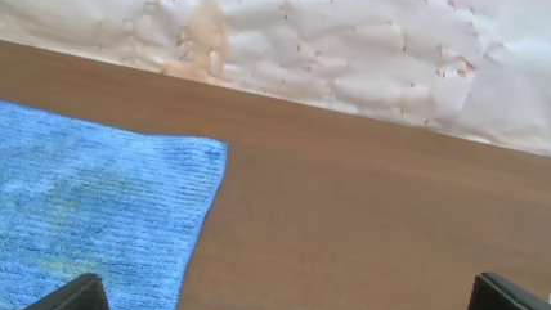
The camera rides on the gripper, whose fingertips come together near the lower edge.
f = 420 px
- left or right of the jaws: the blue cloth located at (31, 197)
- left
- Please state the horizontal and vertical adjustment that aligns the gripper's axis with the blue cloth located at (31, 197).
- left 22cm and down 12cm
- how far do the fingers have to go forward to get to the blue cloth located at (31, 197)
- 20cm
